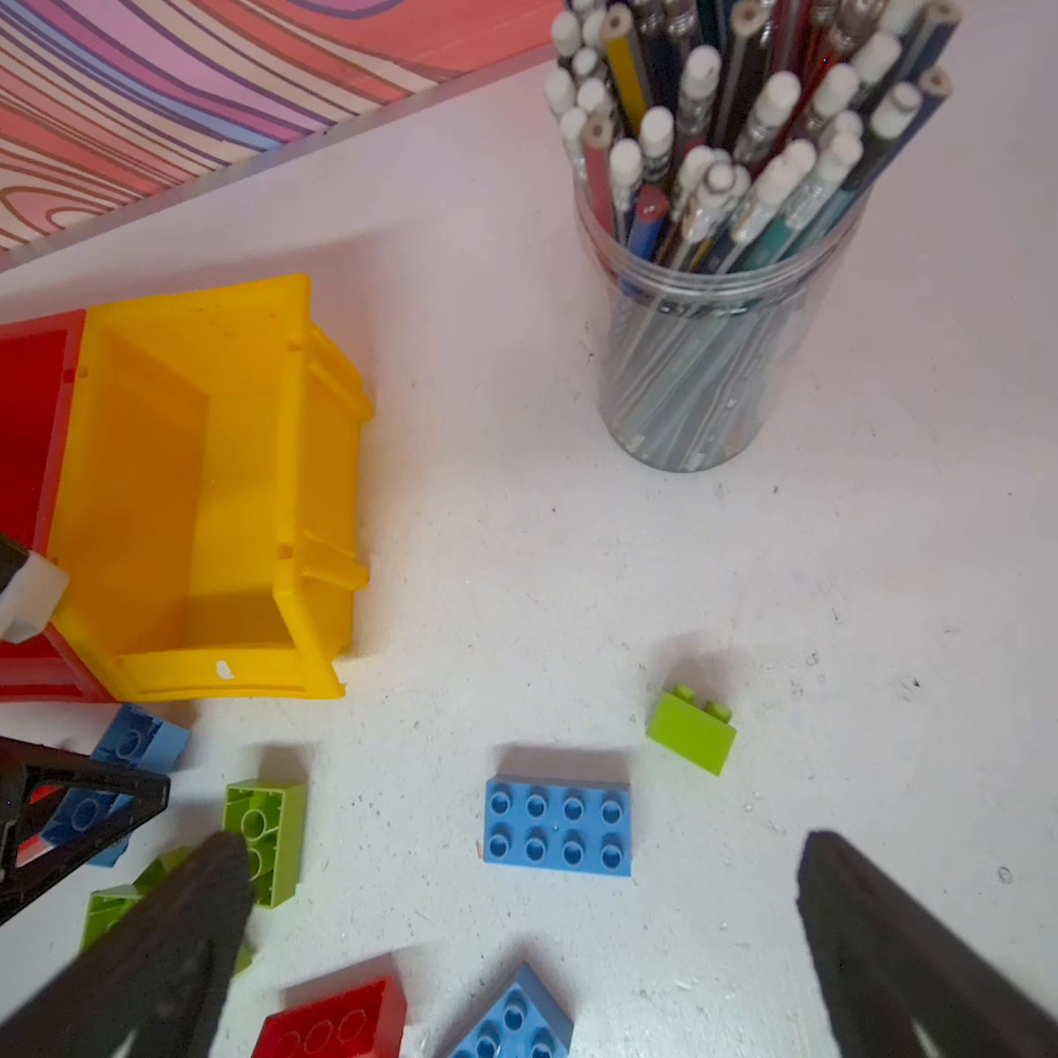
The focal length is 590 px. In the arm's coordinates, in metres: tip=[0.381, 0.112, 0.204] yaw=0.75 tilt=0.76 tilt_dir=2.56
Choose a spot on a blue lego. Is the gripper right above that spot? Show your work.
Blue lego: at (559, 828)
Where the gripper would land: (601, 756)
Gap right in the picture ~ -0.017 m
Gap up in the picture ~ -0.026 m
Picture right, in the arm's axes = (cos(yaw), sin(yaw)) = (cos(0.75), sin(0.75)) = (0.732, 0.682)
Picture up, in the arm's axes = (-sin(yaw), cos(yaw)) = (-0.682, 0.732)
Move = gap right * picture right + gap up * picture up = -0.017 * (0.732, 0.682) + (-0.026) * (-0.682, 0.732) = (0.005, -0.031) m
New position = tip + move = (0.381, 0.112) + (0.005, -0.031) = (0.386, 0.081) m
Length of the move = sqrt(0.005**2 + (-0.031)**2) = 0.031 m
Lined up (within 0.02 m)? 0.031 >= 0.02, so no
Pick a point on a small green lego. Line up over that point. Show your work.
Small green lego: at (688, 729)
Where the gripper would land: (601, 756)
Gap right in the picture ~ 0.038 m
Gap up in the picture ~ 0.013 m
Picture right, in the arm's axes = (cos(yaw), sin(yaw)) = (cos(0.75), sin(0.75)) = (0.732, 0.682)
Picture up, in the arm's axes = (-sin(yaw), cos(yaw)) = (-0.682, 0.732)
Move = gap right * picture right + gap up * picture up = 0.038 * (0.732, 0.682) + 0.013 * (-0.682, 0.732) = (0.019, 0.035) m
New position = tip + move = (0.381, 0.112) + (0.019, 0.035) = (0.400, 0.147) m
Length of the move = sqrt(0.019**2 + 0.035**2) = 0.040 m
Lined up to begin with (within 0.02 m)? 0.040 >= 0.02, so no
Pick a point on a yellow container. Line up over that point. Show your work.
Yellow container: at (206, 494)
Where the gripper would land: (601, 756)
Gap right in the picture ~ -0.222 m
Gap up in the picture ~ 0.134 m
Picture right, in the arm's axes = (cos(yaw), sin(yaw)) = (cos(0.75), sin(0.75)) = (0.732, 0.682)
Picture up, in the arm's axes = (-sin(yaw), cos(yaw)) = (-0.682, 0.732)
Move = gap right * picture right + gap up * picture up = -0.222 * (0.732, 0.682) + 0.134 * (-0.682, 0.732) = (-0.254, -0.053) m
New position = tip + move = (0.381, 0.112) + (-0.254, -0.053) = (0.127, 0.059) m
Length of the move = sqrt((-0.254)**2 + (-0.053)**2) = 0.259 m
Lined up to begin with (within 0.02 m)? 0.259 >= 0.02, so no
